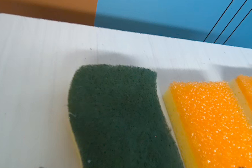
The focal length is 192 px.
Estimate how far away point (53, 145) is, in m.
0.132
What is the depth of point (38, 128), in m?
0.136
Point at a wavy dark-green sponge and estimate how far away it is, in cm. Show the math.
Location: (127, 139)
Edge pixels: (81, 158), (177, 151)
Apparent size = sqrt((177 - 81)^2 + (158 - 151)^2) = 96 px
Real size: about 6.3 cm
Depth = focal length * real size / apparent size = 192 * 6.3 / 96 = 12.6 cm
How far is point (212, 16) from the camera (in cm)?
50.9
